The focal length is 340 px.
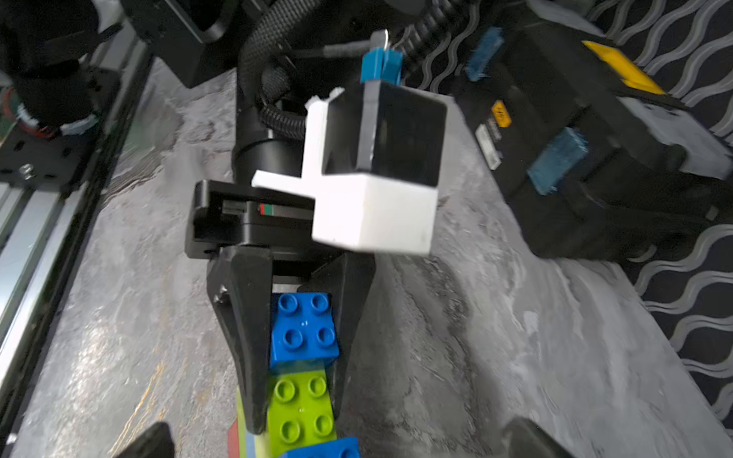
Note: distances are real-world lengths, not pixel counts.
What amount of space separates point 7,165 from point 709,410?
82.7cm

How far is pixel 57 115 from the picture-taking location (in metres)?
0.338

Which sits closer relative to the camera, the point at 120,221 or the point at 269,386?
the point at 269,386

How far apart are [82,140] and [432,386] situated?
17.40 inches

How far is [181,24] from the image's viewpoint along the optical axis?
0.629 ft

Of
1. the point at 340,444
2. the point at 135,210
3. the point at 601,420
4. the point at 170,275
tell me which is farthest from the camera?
the point at 601,420

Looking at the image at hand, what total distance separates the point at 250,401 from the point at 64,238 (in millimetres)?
284

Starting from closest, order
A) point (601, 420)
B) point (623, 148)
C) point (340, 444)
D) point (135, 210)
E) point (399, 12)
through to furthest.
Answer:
point (340, 444), point (399, 12), point (135, 210), point (601, 420), point (623, 148)

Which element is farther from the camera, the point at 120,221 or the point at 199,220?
the point at 120,221

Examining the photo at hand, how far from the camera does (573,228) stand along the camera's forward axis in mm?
464

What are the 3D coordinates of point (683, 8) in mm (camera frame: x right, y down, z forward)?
(468, -302, 553)

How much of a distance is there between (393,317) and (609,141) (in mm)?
312

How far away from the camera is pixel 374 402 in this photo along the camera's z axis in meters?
0.306

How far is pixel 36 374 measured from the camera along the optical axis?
0.239 meters

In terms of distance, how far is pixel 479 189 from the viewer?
0.560 m

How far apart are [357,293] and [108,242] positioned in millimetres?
281

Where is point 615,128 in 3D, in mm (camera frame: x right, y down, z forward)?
(282, -106, 413)

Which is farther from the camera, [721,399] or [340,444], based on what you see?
[721,399]

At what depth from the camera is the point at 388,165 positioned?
112mm

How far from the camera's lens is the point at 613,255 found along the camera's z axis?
0.538m

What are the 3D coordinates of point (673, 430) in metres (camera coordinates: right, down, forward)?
(0.349, 0.216, 0.401)

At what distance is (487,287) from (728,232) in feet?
1.084

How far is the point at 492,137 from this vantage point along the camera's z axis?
1.961 feet
